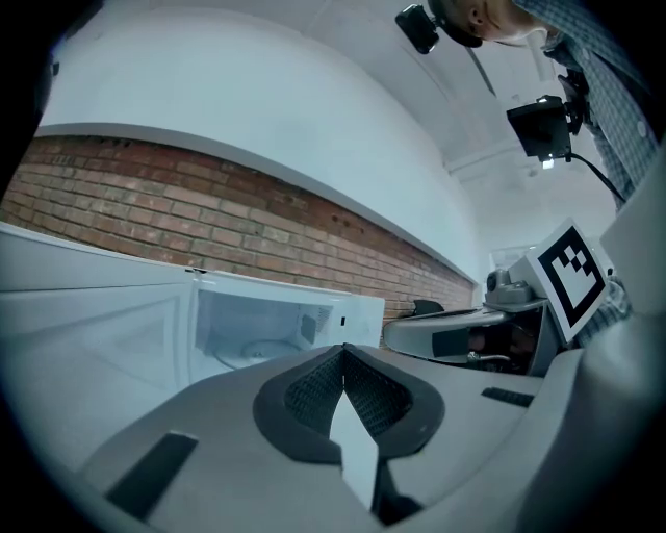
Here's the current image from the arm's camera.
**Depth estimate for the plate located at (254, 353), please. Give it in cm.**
38.8 centimetres

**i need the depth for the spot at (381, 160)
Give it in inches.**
32.9 inches

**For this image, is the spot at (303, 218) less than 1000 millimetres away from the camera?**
yes

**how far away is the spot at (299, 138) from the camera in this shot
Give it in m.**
0.549 metres

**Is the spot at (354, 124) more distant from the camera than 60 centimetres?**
yes

